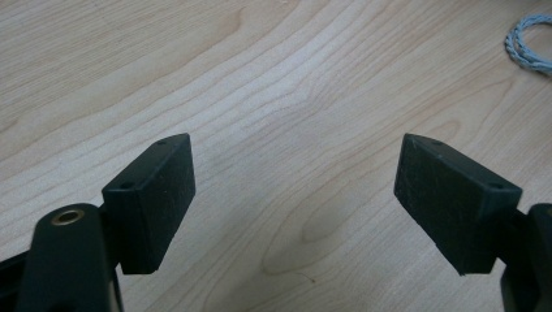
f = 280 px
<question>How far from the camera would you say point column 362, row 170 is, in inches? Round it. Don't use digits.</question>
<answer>Five inches</answer>
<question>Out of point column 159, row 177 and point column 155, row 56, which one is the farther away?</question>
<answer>Point column 155, row 56</answer>
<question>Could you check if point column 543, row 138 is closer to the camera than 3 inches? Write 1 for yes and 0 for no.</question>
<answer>0</answer>
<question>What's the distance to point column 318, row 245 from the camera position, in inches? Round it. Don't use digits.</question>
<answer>Five inches</answer>
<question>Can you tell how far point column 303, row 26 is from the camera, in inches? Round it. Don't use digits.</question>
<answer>Seven inches</answer>
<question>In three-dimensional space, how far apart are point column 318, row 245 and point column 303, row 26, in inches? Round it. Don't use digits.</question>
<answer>Five inches</answer>
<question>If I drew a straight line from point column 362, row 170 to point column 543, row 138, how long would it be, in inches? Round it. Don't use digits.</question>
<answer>Four inches</answer>
